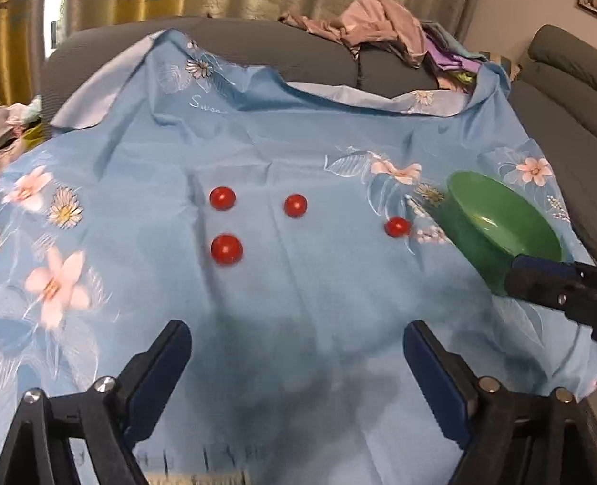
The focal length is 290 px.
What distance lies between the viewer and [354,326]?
0.256 metres

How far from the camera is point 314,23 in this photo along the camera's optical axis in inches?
24.49

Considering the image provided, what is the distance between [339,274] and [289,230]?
0.261 ft

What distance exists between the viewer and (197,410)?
0.175 m

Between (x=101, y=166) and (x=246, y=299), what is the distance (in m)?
0.298

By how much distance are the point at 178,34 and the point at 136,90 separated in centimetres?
14.1

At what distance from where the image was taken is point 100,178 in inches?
13.12

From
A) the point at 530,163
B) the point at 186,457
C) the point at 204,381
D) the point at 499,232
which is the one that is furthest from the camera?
the point at 530,163

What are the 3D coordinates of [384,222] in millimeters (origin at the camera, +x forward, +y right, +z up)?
(378, 114, 26)

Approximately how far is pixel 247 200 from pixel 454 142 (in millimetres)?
637

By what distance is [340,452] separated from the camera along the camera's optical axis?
0.165 m

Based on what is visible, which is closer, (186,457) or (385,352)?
(186,457)

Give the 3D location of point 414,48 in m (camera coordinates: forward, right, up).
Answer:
(0.610, 0.306, 0.518)

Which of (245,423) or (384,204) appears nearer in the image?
(245,423)

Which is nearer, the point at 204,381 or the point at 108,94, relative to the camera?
the point at 204,381

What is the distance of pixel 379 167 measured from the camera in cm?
42.5

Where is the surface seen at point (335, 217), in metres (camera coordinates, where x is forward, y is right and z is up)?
(0.369, 0.047, 0.032)

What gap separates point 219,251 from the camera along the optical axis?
0.881 feet

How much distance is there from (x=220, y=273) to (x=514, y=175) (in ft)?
2.644

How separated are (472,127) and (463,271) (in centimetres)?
65.0

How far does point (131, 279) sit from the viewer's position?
243 millimetres

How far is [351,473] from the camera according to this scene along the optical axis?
156 mm

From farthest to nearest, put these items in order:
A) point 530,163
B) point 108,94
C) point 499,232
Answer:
point 530,163, point 108,94, point 499,232
